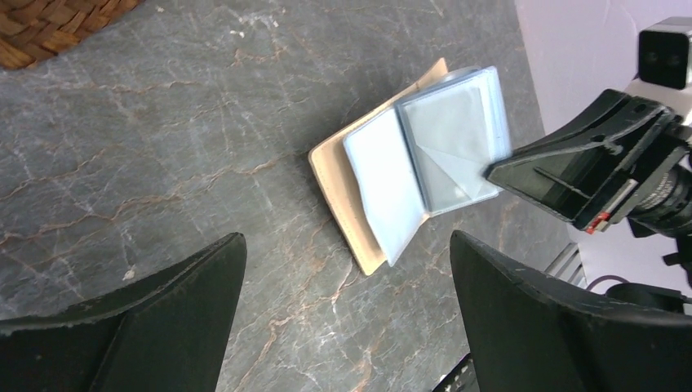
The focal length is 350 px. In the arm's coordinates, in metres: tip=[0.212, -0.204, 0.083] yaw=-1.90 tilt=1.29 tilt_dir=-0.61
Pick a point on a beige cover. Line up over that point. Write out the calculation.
Beige cover: at (330, 163)
Going straight down, the gripper lands at: (257, 257)
Gap right in the image ≈ 0.033 m
Gap up in the image ≈ 0.059 m
Image right, in the arm's axes = (cos(yaw), sin(yaw)) = (cos(-1.90), sin(-1.90)) = (-0.323, -0.946)
Image up, in the arm's axes = (-sin(yaw), cos(yaw)) = (0.946, -0.323)
Move = gap right · image right + gap up · image up = 0.033 · (-0.323, -0.946) + 0.059 · (0.946, -0.323) = (0.045, -0.050) m
Target = tip + move = (0.212, -0.204) + (0.045, -0.050) = (0.257, -0.254) m
Length of the move = √(0.045² + (-0.050)²) = 0.067 m
Lined up already (within 0.02 m)? 0.067 ≥ 0.02, so no
